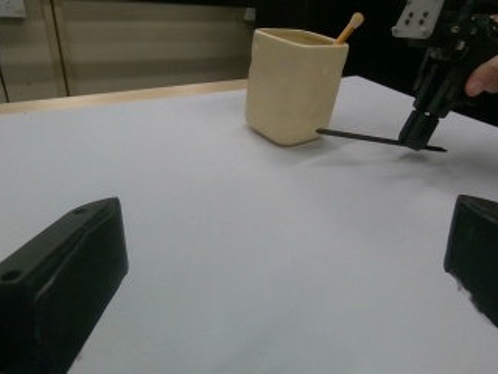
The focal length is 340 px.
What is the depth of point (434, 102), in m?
0.35
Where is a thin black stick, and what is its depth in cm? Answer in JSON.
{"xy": [361, 137], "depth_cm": 39.3}
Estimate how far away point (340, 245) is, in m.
0.26
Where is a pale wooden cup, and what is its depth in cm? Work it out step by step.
Pixel: (296, 86)
Edges: (249, 82), (336, 92)
Size in the image = sqrt((336 - 249)^2 + (92 - 82)^2) = 88 px
Real size ≈ 9.6 cm
Depth = focal length * real size / size in the image = 340 * 9.6 / 88 = 37.1 cm
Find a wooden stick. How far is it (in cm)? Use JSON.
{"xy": [349, 27], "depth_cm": 35.1}
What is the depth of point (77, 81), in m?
1.38
